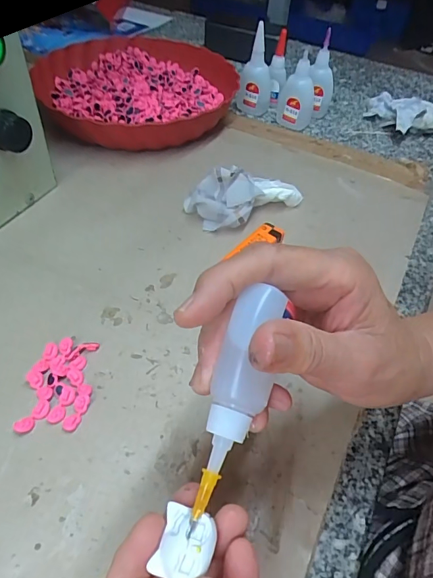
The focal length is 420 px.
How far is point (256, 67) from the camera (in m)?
0.510
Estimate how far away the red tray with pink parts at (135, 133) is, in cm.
52.0
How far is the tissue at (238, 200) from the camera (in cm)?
40.0
